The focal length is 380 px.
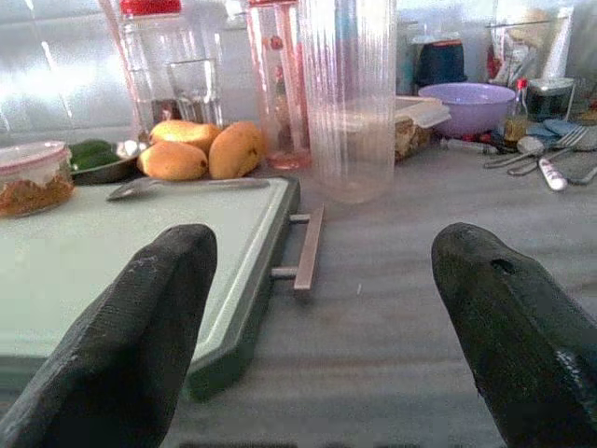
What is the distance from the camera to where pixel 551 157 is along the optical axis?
0.459 m

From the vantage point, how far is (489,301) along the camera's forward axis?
7.2 cm

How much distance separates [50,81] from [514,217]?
36.89 inches

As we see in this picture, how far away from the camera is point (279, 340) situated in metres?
0.227

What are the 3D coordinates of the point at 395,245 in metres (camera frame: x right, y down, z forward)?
(0.078, 0.018, 0.312)

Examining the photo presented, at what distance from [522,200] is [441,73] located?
369 mm

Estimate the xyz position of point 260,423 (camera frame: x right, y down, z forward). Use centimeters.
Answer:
(-1.9, 9.6, 18.0)

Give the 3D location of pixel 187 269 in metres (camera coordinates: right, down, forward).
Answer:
(-0.024, 0.010, 0.080)

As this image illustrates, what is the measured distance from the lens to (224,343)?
0.652 feet

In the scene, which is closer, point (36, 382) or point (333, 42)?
point (36, 382)

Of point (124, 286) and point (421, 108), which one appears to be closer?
point (124, 286)

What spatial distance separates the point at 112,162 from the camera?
542 mm

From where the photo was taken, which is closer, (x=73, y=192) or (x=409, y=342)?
(x=409, y=342)

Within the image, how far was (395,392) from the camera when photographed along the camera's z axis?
0.187 metres

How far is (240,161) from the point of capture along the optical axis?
0.474 meters

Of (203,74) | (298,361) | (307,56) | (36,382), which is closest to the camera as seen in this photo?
(36,382)

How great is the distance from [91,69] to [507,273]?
3.057 ft

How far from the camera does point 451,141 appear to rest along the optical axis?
1.729 feet

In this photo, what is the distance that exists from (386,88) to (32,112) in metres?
0.873

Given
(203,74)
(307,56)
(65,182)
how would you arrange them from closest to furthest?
1. (307,56)
2. (65,182)
3. (203,74)

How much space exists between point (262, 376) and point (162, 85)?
0.605m

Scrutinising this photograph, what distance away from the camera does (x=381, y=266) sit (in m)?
0.286

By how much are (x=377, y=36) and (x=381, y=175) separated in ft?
0.434
